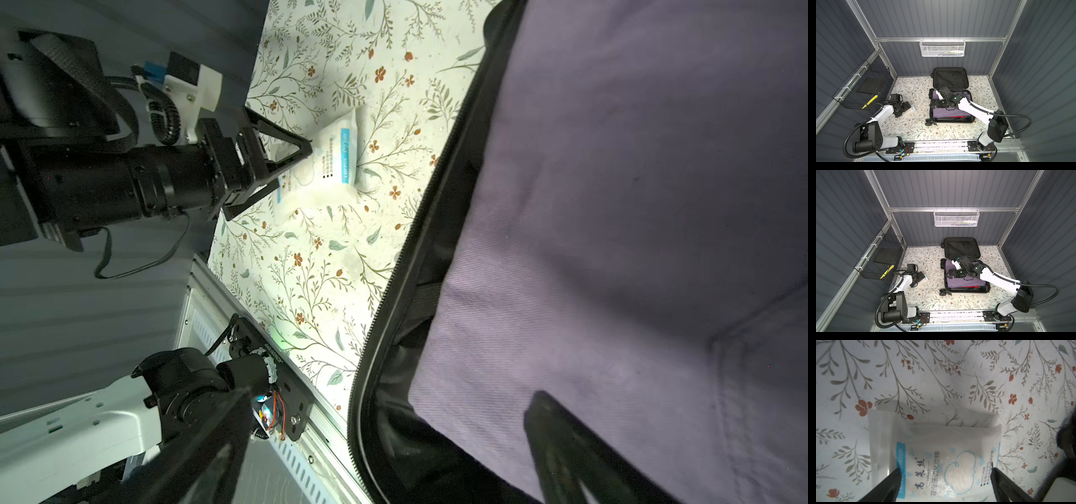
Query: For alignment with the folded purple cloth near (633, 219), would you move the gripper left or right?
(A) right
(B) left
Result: A
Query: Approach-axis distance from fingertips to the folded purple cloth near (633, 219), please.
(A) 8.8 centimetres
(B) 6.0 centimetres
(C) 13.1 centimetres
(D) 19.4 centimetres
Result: B
